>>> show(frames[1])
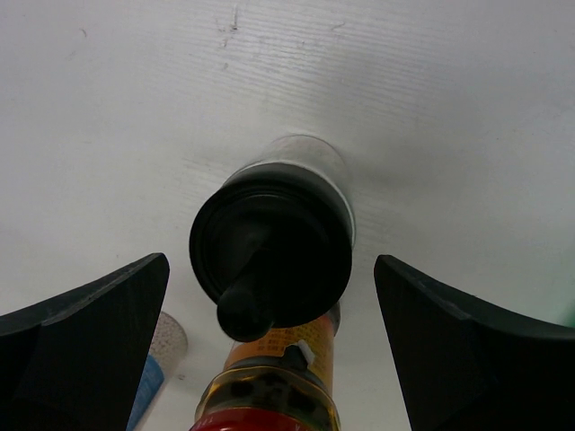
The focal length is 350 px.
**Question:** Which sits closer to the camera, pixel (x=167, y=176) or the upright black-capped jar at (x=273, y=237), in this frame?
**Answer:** upright black-capped jar at (x=273, y=237)

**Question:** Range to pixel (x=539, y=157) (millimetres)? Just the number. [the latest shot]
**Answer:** 202

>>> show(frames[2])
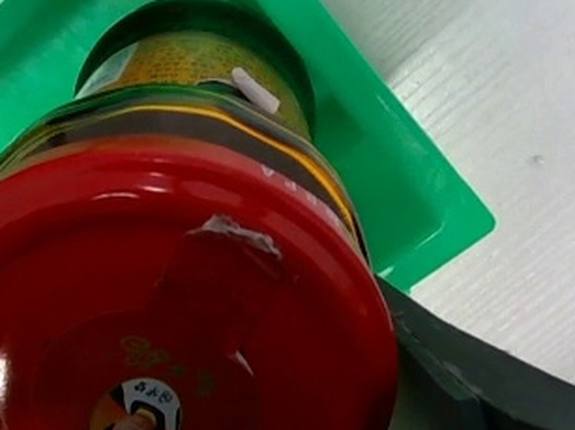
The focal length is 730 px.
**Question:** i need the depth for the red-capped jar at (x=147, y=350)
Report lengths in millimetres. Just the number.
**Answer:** 92

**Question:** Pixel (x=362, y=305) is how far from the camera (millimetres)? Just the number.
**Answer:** 92

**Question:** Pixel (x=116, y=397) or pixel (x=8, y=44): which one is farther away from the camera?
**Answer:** pixel (x=8, y=44)

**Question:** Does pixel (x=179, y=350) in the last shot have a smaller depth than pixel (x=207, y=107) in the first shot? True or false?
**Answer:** true

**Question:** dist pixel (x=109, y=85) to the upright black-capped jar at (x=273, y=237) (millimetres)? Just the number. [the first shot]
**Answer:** 174

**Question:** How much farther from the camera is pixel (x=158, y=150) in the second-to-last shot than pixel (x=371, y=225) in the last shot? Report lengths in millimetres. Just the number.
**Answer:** 50

